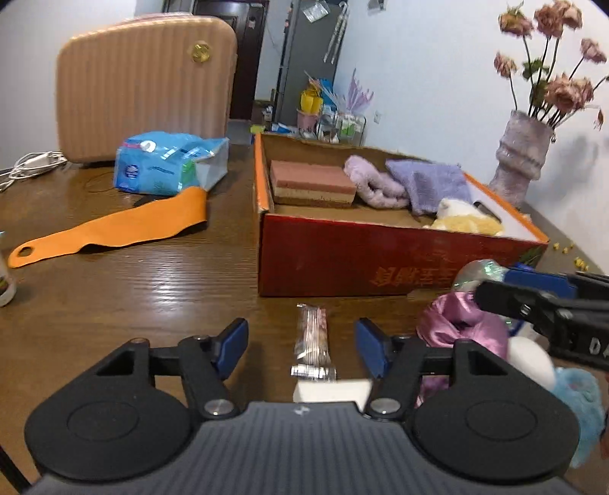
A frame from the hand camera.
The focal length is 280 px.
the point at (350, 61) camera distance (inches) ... 82
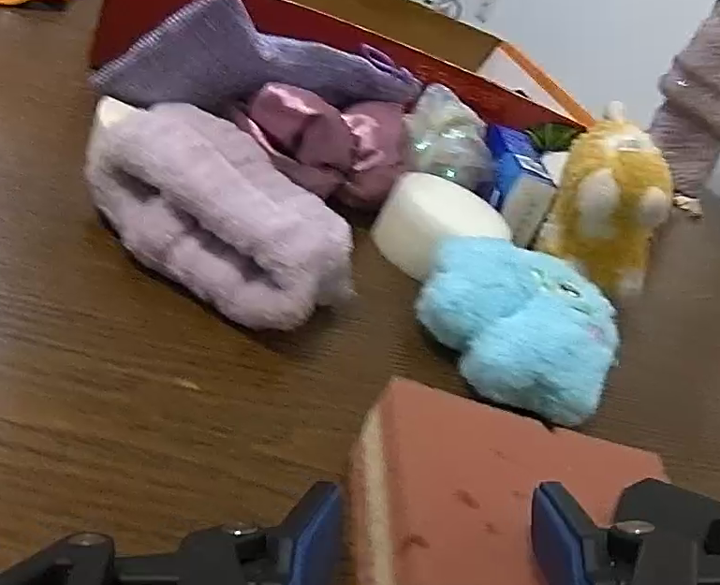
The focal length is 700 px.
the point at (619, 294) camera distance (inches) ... 13
